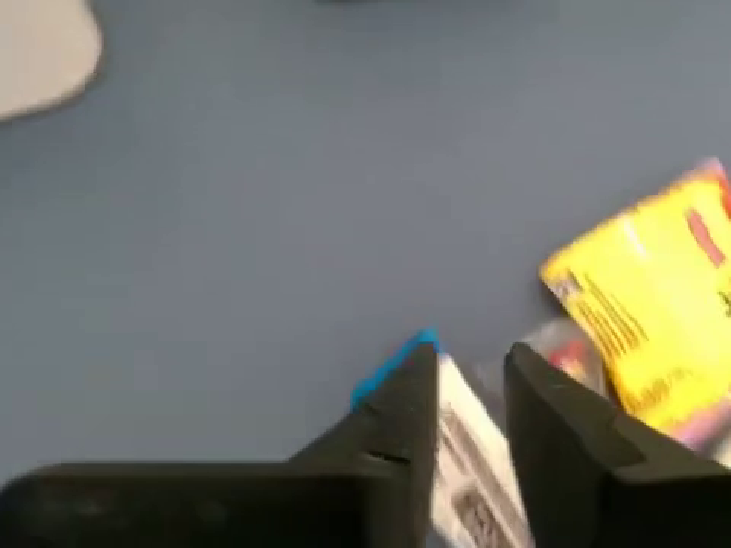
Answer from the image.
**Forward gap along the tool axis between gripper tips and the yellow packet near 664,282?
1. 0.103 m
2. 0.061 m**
2

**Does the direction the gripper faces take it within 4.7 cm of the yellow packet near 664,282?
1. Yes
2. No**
2

